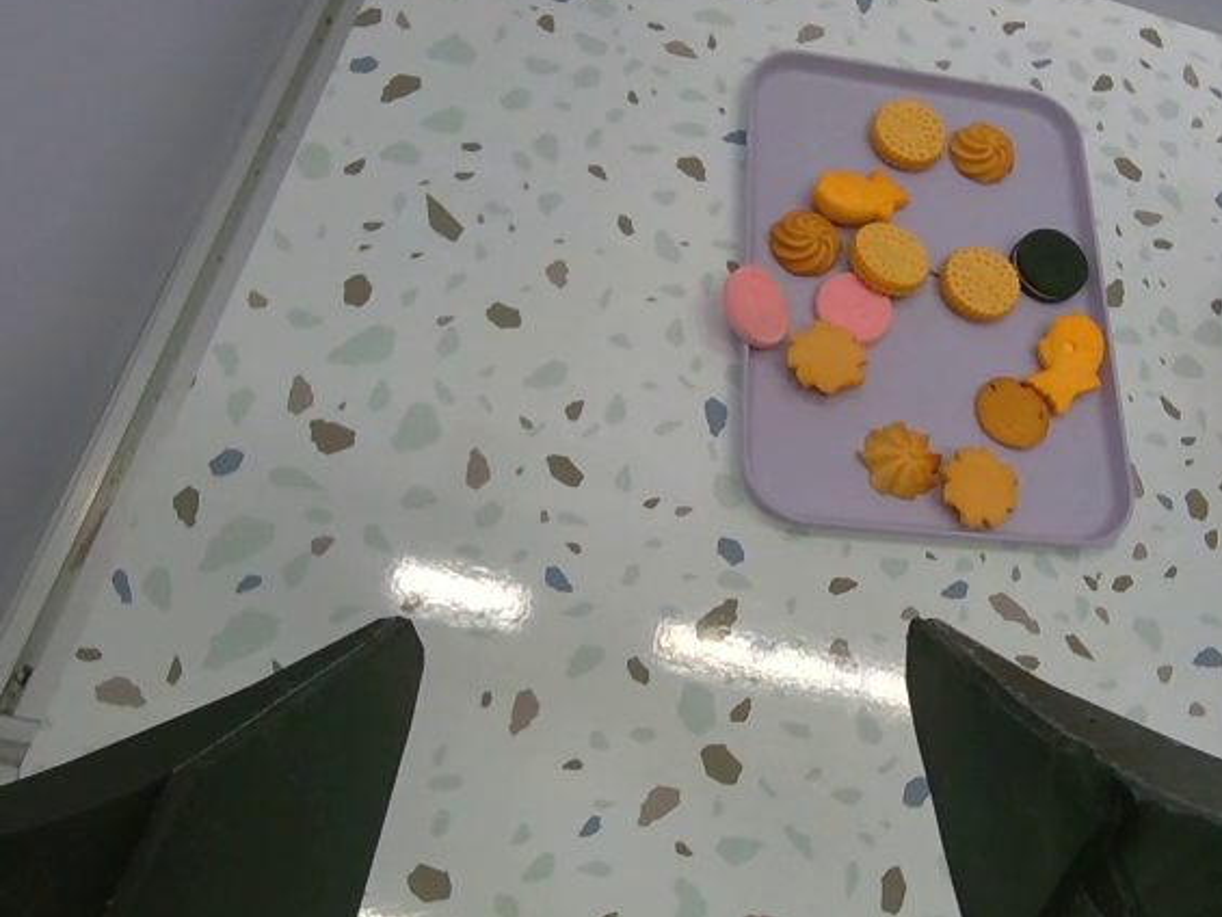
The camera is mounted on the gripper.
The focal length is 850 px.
Which way should the camera turn, right or left, for the lilac tray at (814, 104) to leave the frame before whatever is at the centre of the current view does?
left
Where would you grab the small orange cookie at (829, 360), its right or left side, to pull it in toward the middle of the image?
left
